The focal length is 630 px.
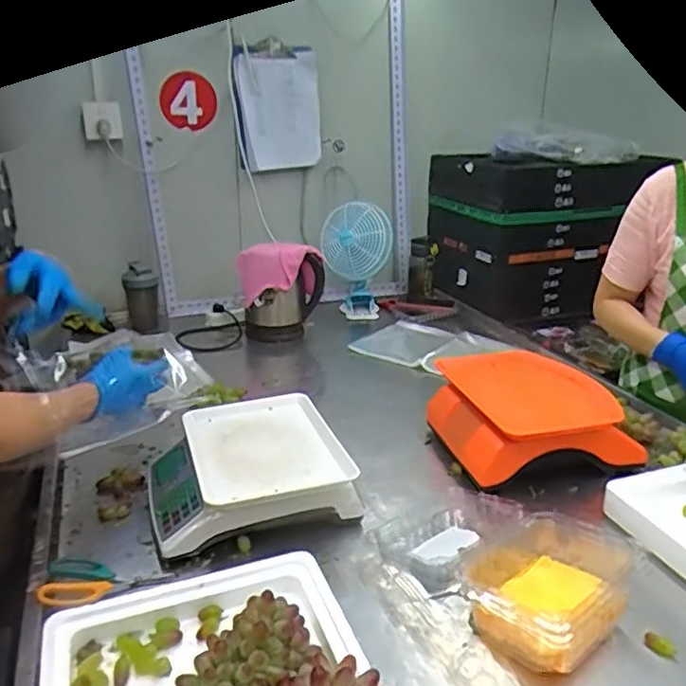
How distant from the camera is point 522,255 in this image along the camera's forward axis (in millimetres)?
1634

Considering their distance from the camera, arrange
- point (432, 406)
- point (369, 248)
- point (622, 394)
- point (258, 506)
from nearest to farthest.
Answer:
point (258, 506), point (432, 406), point (622, 394), point (369, 248)

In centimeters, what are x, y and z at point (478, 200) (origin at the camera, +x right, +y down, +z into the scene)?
(34.7, -36.6, 162.1)

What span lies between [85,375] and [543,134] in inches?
54.46

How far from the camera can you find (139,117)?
123.3cm

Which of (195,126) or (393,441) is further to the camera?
(195,126)

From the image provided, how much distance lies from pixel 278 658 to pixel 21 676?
0.269 meters

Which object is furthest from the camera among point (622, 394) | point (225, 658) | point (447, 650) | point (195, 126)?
point (195, 126)

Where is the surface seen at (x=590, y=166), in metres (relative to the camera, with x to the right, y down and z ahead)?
(0.653, -0.466, 1.662)

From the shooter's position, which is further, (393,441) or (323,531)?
(393,441)

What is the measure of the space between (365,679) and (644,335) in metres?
0.864

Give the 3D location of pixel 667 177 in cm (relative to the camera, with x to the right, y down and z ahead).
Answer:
(57.0, -29.1, 110.9)

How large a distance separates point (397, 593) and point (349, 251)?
941mm

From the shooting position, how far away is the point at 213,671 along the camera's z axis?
558mm

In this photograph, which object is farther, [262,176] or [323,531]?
[262,176]

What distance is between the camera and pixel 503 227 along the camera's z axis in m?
1.602

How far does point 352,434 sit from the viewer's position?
1171 mm

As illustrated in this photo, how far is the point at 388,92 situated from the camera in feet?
5.369

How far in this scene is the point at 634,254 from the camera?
1176 mm

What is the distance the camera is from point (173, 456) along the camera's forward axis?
0.940 m

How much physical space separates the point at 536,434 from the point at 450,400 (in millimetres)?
180

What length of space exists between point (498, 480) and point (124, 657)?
1.848 ft

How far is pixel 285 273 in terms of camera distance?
1.433 meters
